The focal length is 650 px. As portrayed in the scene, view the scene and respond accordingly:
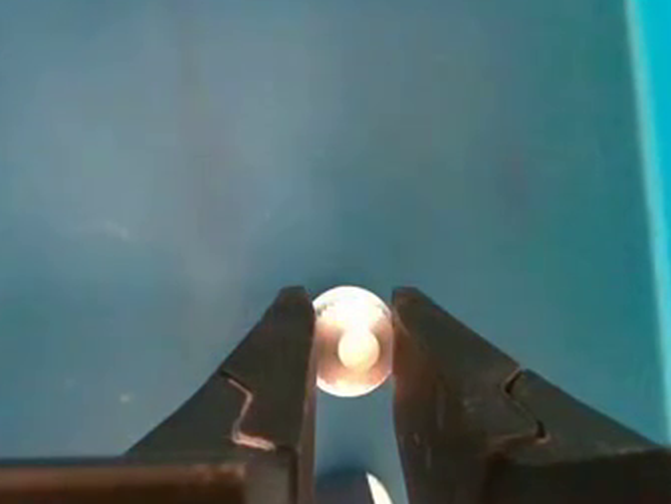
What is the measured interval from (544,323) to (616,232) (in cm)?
2.6

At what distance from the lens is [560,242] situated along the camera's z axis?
14.7 cm

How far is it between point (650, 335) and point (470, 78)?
70 millimetres

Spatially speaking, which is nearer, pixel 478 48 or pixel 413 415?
pixel 413 415

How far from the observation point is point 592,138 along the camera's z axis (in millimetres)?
146

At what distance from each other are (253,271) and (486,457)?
0.284 ft

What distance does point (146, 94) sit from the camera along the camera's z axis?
0.14 meters

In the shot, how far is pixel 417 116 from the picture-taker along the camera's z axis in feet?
0.47

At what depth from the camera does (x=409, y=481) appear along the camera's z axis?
0.303 feet

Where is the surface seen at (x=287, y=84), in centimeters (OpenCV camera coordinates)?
(-1.1, -3.7, 14.2)

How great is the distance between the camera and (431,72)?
0.14 meters

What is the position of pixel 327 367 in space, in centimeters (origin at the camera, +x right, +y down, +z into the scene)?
(-0.1, 1.8, 10.3)

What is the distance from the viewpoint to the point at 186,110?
14.1 cm

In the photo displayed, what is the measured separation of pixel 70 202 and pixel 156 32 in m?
0.04

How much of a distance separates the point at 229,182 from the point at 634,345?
97mm

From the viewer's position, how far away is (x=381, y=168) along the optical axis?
5.67 inches

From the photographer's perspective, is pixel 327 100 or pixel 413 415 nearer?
pixel 413 415

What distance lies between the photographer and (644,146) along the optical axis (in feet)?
0.48

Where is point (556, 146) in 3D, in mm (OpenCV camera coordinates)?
(49, -24, 146)

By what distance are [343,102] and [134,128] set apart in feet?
0.15

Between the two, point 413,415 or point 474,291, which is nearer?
point 413,415
